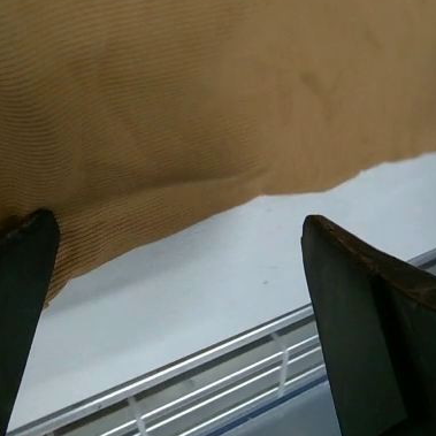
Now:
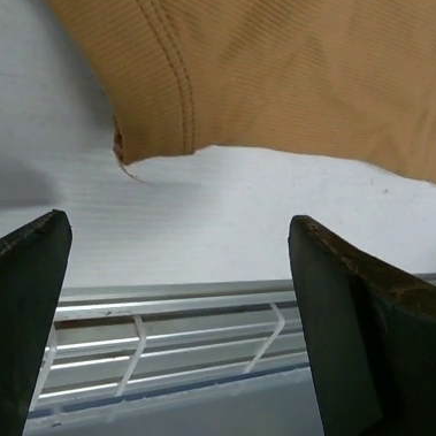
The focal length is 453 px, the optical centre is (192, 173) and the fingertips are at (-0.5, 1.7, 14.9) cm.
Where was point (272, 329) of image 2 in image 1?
[280, 358]
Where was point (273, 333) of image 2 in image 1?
[282, 361]
